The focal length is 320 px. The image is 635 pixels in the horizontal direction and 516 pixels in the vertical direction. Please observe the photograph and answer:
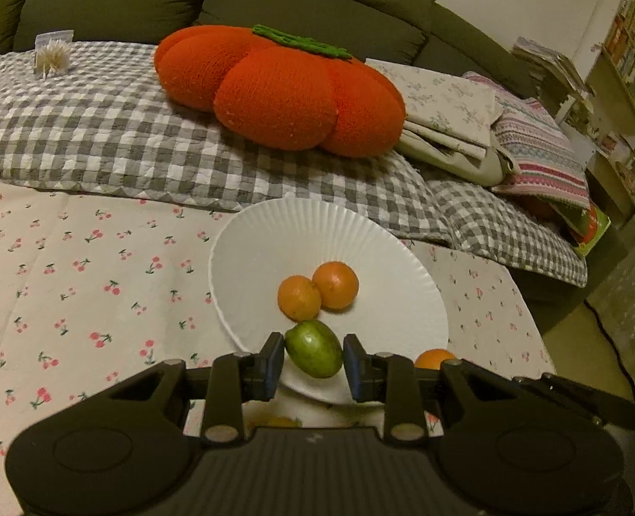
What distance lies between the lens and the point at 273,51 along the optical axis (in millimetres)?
298

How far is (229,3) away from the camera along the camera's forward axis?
57.5 centimetres

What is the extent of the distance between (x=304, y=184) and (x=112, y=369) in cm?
27.0

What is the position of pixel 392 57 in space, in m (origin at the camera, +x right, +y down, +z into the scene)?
(0.198, -0.530, 0.701)

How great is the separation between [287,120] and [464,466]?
0.312m

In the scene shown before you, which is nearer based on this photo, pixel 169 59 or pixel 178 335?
pixel 178 335

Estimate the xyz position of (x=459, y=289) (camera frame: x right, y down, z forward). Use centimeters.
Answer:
(18.7, 4.0, 38.5)

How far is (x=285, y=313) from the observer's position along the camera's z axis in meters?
0.250

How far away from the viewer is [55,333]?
6.67 inches

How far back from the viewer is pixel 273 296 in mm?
259

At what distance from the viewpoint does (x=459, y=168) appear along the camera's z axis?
0.539 meters

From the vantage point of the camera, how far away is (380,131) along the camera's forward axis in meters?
0.350

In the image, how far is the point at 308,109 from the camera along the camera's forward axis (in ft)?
0.974

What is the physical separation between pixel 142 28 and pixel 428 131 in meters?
0.705

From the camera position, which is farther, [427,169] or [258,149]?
[427,169]

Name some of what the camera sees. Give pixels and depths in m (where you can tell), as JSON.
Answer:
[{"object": "dark cable", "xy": [607, 337]}, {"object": "green fruit", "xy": [314, 348], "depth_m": 0.152}, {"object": "white ribbed plate", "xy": [276, 235], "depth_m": 0.291}]

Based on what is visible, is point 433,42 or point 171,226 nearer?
point 171,226

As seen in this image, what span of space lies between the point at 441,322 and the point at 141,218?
0.304 m
